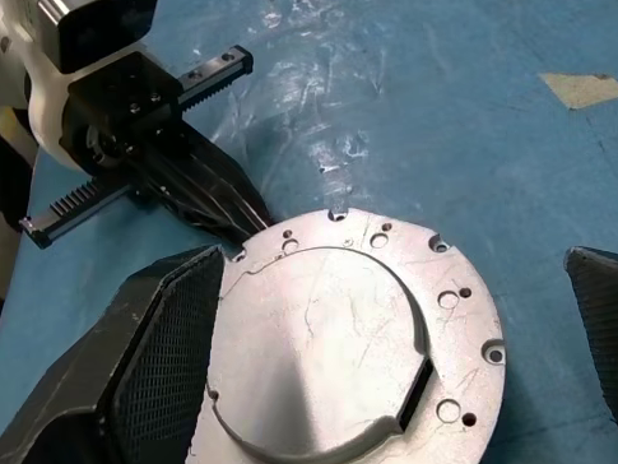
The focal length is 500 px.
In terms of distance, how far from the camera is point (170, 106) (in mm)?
204

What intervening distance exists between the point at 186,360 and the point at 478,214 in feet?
0.42

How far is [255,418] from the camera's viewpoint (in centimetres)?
11.8

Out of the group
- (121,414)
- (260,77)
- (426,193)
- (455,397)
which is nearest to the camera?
(121,414)

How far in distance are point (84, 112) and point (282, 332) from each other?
128 mm

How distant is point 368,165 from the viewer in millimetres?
209

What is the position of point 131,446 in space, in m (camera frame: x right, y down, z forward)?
(-0.022, 0.026, 0.064)

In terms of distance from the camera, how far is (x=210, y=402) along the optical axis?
0.13m

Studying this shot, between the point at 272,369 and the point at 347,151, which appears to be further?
the point at 347,151

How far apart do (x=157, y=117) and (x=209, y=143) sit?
23mm

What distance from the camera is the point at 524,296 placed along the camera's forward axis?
158mm

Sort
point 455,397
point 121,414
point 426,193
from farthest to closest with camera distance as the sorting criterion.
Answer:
1. point 426,193
2. point 455,397
3. point 121,414

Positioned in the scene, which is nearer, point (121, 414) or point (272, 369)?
point (121, 414)

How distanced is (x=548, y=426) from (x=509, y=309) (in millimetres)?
36

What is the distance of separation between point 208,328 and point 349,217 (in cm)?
6.7

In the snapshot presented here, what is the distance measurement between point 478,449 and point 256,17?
275 millimetres

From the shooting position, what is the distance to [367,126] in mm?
222

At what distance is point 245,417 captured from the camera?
0.12 m

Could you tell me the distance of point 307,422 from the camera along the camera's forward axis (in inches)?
4.45

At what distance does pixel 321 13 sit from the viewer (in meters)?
0.29

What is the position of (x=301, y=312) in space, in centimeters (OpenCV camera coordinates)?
(-0.2, 2.1, 13.0)

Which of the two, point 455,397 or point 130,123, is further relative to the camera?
point 130,123

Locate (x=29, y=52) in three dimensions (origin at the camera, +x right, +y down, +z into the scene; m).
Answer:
(-0.103, -0.066, 0.188)
